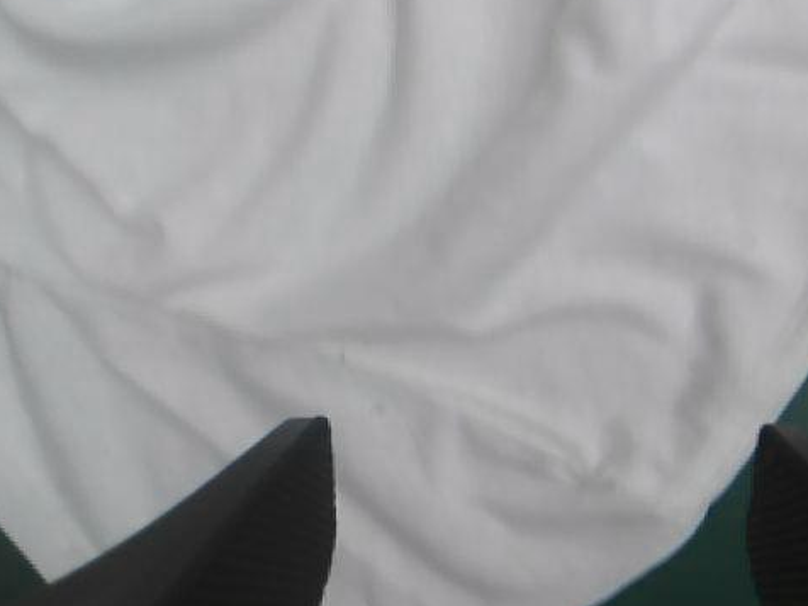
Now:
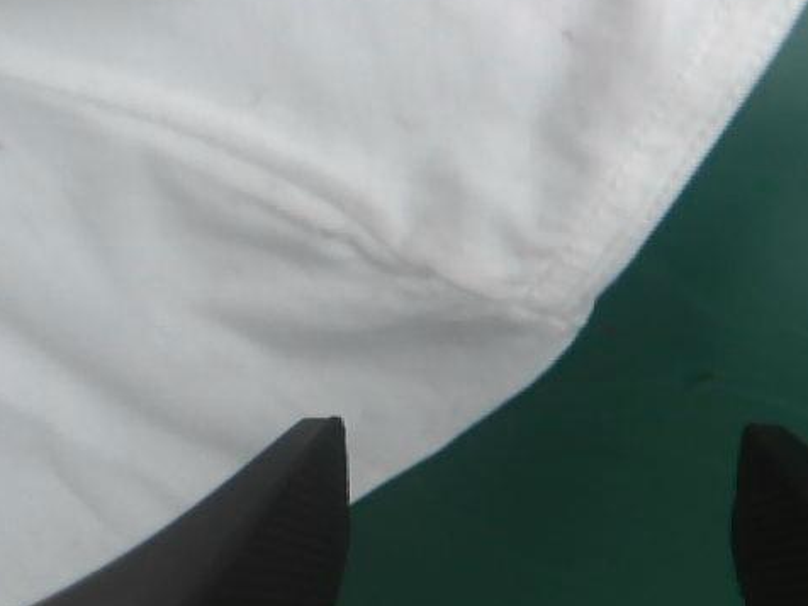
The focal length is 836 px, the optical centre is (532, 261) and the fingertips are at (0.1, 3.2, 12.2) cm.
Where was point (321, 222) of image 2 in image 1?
[550, 455]
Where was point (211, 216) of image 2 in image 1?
[488, 449]
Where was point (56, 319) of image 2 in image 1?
[390, 502]
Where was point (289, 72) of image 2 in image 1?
[541, 378]
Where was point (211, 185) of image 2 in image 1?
[491, 433]
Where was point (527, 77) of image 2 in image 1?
[668, 384]
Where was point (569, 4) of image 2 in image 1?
[691, 350]
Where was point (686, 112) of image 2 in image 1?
[758, 406]
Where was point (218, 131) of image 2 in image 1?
[500, 406]
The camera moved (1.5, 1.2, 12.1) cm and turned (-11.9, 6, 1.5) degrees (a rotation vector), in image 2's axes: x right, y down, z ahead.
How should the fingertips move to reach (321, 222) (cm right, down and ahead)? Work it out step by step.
Same point in image 1: (550, 455)
Lens distortion: small
Corrected for the turn = (550, 455) rotated by (11.9, -6, -1.5) degrees = (465, 279)
Disparity in x = 465 - 321 = 144 px
Pixels from centre = 465 - 532 = -67 px
Depth = (focal length × move right - pixels from centre × move ahead) / disparity = (836 × 1.5 - (-67) × 12.1) / 144 = (1254 - (-810.7)) / 144 = 2064.7 / 144 = 14.3 cm
Right of the camera = (x - centre x) × depth / focal length = (321 - 532) × 14.3 / 836 = -3.6 cm
Down from the camera = (y - centre y) × depth / focal length = (222 - 261) × 14.3 / 836 = -0.7 cm
Offset = (right, down, depth) - fingertips = (-3.6, -0.7, 14.3) - (0.1, 3.2, 12.2) = (-3.7, -3.9, 2.1) cm
Between the fingers? no
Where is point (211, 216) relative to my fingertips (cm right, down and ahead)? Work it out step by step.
Same point in image 1: (488, 449)
Lens distortion: small
Corrected for the turn = (488, 449) rotated by (11.9, -6, -1.5) degrees = (404, 275)
Disparity in x = 404 - 211 = 193 px
Pixels from centre = 404 - 532 = -128 px
Depth = (focal length × move right - pixels from centre × move ahead) / disparity = (836 × 1.5 - (-128) × 12.1) / 193 = (1254 - (-1548.8)) / 193 = 2802.8 / 193 = 14.5 cm
Right of the camera = (x - centre x) × depth / focal length = (211 - 532) × 14.5 / 836 = -5.6 cm
Down from the camera = (y - centre y) × depth / focal length = (216 - 261) × 14.5 / 836 = -0.8 cm
Offset = (right, down, depth) - fingertips = (-5.6, -0.8, 14.5) - (0.1, 3.2, 12.2) = (-5.7, -4.0, 2.3) cm
Between the fingers? no
